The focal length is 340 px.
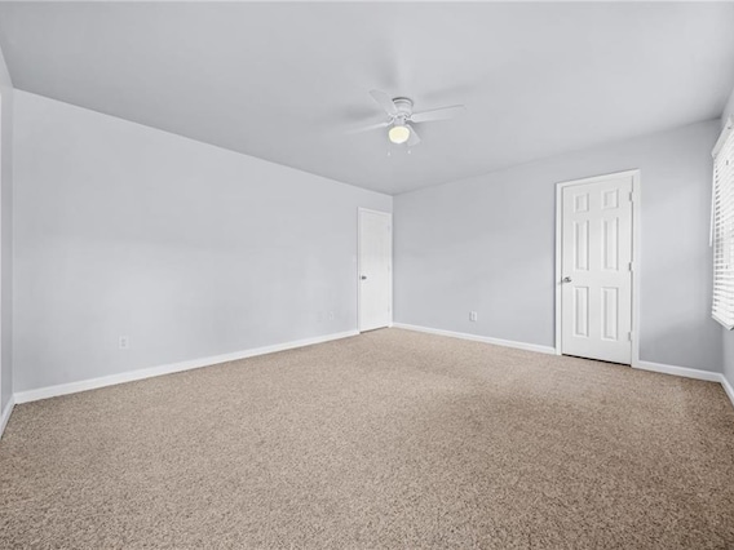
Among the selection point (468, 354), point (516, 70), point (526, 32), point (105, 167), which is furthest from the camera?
point (468, 354)

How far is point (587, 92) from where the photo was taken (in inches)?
110

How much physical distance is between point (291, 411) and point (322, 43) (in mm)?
2552

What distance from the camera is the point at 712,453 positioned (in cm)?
208

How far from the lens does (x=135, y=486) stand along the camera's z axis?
164 cm

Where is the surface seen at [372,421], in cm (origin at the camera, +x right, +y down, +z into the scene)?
(3, 104, 242)

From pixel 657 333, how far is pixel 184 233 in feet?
16.7

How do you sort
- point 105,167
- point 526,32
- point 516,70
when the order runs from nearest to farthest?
1. point 526,32
2. point 516,70
3. point 105,167

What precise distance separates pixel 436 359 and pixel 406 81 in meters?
2.94

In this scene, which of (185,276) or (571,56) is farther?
(185,276)

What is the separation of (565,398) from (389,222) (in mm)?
4022

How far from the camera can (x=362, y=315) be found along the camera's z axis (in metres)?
5.69

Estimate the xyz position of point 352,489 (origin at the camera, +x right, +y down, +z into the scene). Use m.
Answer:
(-0.08, 1.05, 1.66)

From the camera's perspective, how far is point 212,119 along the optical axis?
10.3 feet

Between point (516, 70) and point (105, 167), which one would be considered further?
point (105, 167)

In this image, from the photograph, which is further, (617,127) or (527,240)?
(527,240)

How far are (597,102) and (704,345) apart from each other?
2.53 meters

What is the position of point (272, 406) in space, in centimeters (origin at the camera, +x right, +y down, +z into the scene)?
(-76, 104, 266)

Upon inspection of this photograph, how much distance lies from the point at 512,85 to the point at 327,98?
4.74ft

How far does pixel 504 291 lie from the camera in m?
4.81

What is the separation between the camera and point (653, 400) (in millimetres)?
2886

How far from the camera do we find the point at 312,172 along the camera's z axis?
4860mm

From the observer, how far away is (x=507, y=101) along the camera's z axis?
9.50 feet
